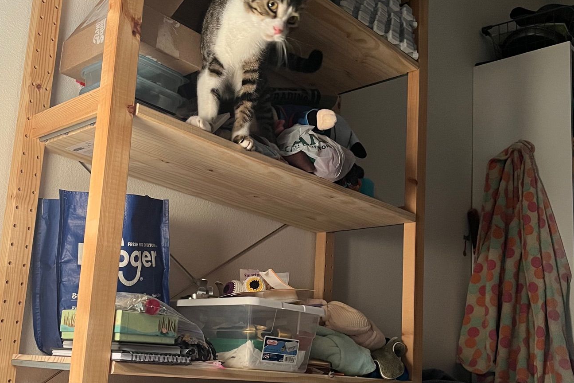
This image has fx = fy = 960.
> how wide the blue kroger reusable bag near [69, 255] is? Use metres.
0.276 m or so.
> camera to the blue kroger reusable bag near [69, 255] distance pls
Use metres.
Roughly 1.680 m.
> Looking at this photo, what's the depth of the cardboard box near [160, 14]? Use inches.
67.8 in.
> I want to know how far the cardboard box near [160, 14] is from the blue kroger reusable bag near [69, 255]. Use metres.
My estimate is 0.462 m.
